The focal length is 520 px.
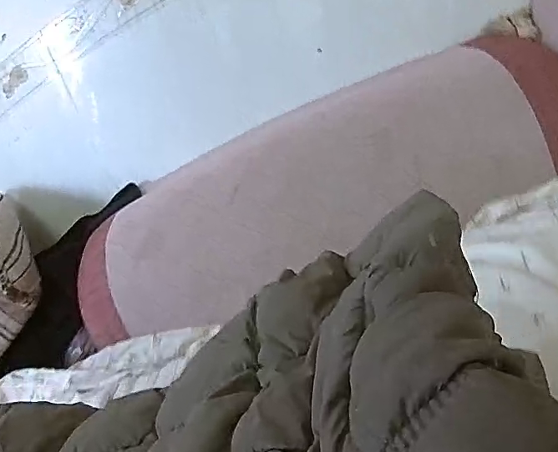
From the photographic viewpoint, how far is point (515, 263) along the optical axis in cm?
48.2

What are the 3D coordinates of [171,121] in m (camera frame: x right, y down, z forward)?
(-0.208, -0.202, 0.949)

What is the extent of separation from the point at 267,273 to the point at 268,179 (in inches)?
4.99

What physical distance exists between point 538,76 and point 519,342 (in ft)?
1.453

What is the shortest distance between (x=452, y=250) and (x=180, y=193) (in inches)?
25.71

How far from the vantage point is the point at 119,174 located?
3.235 feet

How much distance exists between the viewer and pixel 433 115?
2.133 feet

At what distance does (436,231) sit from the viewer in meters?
0.144

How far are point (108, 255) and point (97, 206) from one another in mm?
282

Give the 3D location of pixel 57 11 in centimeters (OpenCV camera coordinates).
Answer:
(-46.2, -44.3, 89.8)

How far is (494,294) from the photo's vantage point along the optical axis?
1.462 feet

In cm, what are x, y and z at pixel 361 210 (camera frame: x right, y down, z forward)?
(10.4, -2.0, 64.9)

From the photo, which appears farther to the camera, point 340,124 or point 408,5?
point 408,5

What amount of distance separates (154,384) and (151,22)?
2.126ft

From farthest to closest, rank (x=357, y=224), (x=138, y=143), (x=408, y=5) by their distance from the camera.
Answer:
(x=138, y=143)
(x=408, y=5)
(x=357, y=224)

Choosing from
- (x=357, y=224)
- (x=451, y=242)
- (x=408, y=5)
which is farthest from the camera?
(x=408, y=5)

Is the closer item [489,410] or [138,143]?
[489,410]

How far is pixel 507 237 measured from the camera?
541 millimetres

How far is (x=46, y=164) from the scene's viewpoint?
0.989 m

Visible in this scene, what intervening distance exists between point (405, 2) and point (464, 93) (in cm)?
30.6

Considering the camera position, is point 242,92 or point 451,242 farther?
point 242,92

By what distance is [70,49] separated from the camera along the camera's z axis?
3.021ft

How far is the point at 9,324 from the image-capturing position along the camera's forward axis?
2.595 feet
